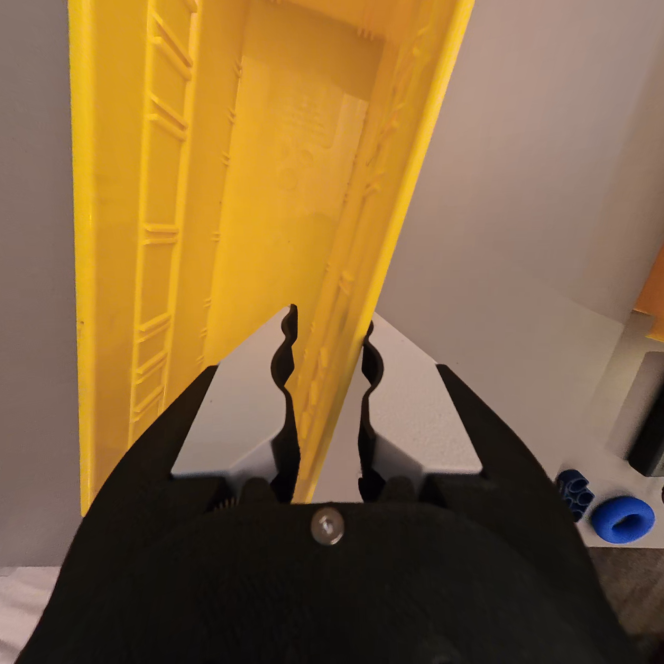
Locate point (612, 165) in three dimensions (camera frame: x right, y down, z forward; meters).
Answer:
(0.192, -0.114, 0.191)

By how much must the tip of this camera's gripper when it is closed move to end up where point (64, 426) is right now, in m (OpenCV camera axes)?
(-0.222, 0.093, 0.080)

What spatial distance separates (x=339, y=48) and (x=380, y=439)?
0.210 meters

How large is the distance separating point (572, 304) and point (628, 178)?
0.297 feet

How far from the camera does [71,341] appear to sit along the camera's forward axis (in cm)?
20.9

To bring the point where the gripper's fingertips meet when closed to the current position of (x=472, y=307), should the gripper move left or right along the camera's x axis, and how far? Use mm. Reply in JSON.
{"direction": "right", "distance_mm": 112}

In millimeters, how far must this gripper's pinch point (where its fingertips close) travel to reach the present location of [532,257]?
167

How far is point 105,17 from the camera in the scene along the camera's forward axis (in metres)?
0.081

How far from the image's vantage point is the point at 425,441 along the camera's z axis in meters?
0.069

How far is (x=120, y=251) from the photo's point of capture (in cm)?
10.7

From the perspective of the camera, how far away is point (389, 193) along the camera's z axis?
10.2cm

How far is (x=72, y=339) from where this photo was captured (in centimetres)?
20.8

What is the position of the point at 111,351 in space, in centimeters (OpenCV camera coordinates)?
(-9.1, 0.8, 11.5)

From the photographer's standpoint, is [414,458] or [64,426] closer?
[414,458]

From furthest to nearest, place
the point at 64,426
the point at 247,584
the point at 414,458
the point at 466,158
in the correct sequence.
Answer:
the point at 64,426 → the point at 466,158 → the point at 414,458 → the point at 247,584

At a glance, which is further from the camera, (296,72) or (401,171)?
(296,72)

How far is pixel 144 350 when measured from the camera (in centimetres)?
13.7

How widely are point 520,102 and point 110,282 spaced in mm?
249

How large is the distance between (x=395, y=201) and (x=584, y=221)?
19.7 centimetres

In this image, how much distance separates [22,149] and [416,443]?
0.268 metres

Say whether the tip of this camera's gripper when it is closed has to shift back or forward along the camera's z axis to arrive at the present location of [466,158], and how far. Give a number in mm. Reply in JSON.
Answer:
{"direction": "forward", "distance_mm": 31}

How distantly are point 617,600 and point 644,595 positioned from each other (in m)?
0.149

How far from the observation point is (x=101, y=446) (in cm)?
12.3

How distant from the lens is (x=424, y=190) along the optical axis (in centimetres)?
19.0

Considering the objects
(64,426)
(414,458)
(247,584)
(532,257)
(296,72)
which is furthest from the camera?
(64,426)

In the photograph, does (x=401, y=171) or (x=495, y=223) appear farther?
(x=495, y=223)

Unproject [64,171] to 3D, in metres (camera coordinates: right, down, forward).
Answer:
(-0.166, -0.100, 0.173)
